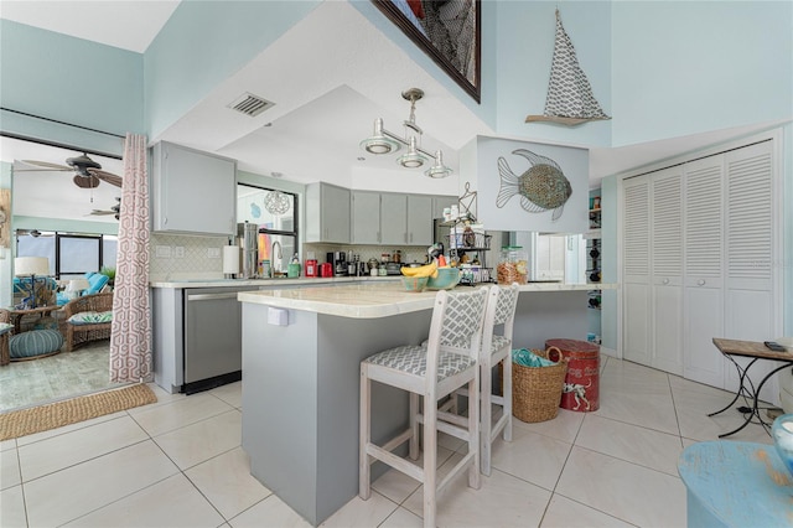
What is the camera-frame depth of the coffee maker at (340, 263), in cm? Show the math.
Opposite edges: (340, 250), (341, 276)
Actual span across the view ≈ 37.9 cm
Apparent span = √((341 - 340)² + (276 - 250)²) = 26 px
Focal length ≈ 320 px
Distance from the camera = focal length × actual span / apparent span = 320 × 37.9 / 26 = 466.5 cm
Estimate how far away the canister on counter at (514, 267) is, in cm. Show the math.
Opposite edges: (511, 246), (511, 284)
Actual span across the view ≈ 32.9 cm
Apparent span = 284 - 246 = 38 px
Distance from the camera = focal length × actual span / apparent span = 320 × 32.9 / 38 = 277.1 cm
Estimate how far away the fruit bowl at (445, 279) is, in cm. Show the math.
Opposite edges: (428, 279), (459, 279)
Actual span across the view ≈ 17.4 cm
Apparent span = 459 - 428 = 31 px
Distance from the camera = focal length × actual span / apparent span = 320 × 17.4 / 31 = 179.6 cm
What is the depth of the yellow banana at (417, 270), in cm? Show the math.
Opposite edges: (401, 272), (437, 269)
Actual span across the view ≈ 19.3 cm
Apparent span = √((437 - 401)² + (272 - 269)²) = 36 px
Distance from the camera = focal length × actual span / apparent span = 320 × 19.3 / 36 = 171.6 cm
